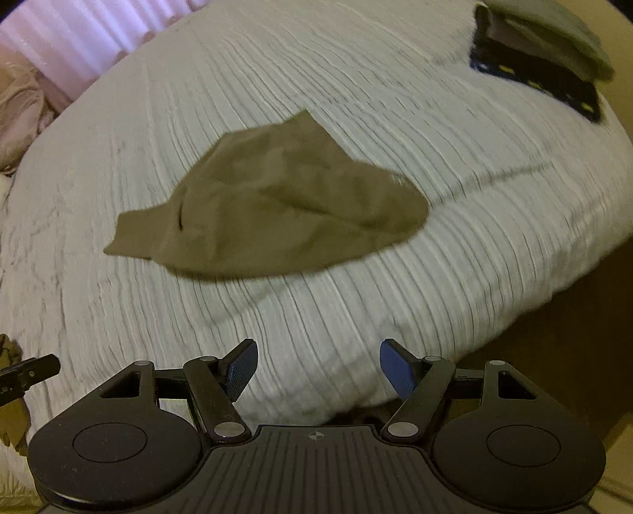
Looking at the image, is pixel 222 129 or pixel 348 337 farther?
pixel 222 129

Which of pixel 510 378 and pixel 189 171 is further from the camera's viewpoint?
pixel 189 171

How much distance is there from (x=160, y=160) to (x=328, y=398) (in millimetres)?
565

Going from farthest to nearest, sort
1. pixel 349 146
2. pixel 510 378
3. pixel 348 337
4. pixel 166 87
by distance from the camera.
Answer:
pixel 166 87 > pixel 349 146 > pixel 348 337 > pixel 510 378

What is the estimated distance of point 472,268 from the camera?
1.094 feet

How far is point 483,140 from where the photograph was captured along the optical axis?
388 millimetres

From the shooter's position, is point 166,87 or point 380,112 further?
point 166,87

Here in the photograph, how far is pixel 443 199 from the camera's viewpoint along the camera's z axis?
0.374 metres

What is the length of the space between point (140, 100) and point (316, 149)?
0.638 meters

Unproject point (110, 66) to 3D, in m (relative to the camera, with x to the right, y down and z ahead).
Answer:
(-1.220, -1.252, 1.084)

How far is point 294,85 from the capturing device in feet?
1.702

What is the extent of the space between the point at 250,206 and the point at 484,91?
0.496m

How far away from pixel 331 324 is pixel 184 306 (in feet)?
0.733

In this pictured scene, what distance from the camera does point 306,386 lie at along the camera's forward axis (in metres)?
0.341

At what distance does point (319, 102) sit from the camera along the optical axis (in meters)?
0.493

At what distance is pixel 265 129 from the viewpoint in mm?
477

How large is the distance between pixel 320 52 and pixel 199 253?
0.543 metres

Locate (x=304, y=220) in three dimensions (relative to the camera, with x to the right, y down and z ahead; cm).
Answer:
(-1.4, -7.3, 37.8)

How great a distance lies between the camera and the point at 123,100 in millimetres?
671

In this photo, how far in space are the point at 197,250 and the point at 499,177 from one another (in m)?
0.451

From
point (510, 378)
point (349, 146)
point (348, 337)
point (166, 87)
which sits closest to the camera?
point (510, 378)

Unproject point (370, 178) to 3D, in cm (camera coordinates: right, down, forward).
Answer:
(7.8, -14.0, 39.7)

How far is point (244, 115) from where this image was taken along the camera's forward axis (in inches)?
20.42
